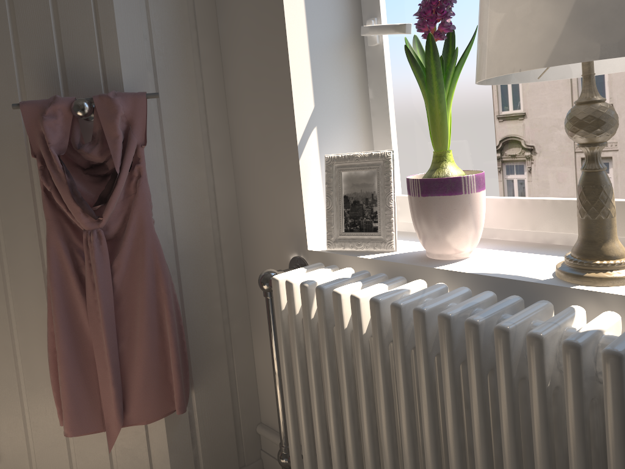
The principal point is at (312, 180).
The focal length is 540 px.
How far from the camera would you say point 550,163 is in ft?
3.56

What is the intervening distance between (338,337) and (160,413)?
24.3 inches

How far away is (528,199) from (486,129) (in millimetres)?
177

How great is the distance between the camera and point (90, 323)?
129 cm

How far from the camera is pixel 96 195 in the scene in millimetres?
1295

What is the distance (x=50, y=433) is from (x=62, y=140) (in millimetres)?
764

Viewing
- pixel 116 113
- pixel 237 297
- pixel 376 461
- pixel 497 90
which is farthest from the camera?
pixel 237 297

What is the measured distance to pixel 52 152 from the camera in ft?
4.07

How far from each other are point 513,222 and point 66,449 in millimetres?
1250

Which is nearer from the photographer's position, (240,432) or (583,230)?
(583,230)

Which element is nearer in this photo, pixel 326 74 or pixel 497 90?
pixel 497 90

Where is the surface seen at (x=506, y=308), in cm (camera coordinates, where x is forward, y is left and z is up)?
(82, -30, -20)

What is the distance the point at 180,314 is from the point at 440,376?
2.38 ft

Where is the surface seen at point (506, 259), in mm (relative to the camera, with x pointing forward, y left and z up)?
(1032, -371, -151)

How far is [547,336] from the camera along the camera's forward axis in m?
0.71

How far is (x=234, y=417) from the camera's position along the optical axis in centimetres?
151

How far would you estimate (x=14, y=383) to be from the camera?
4.55 feet

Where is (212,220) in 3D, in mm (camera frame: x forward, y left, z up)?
(1467, 273, -110)

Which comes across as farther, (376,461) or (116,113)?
(116,113)

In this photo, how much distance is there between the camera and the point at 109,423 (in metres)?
1.31

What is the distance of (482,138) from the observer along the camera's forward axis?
1.19m

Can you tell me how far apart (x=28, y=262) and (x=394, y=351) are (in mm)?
973

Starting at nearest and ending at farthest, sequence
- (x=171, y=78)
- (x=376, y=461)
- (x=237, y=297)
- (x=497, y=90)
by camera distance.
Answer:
(x=376, y=461), (x=497, y=90), (x=171, y=78), (x=237, y=297)
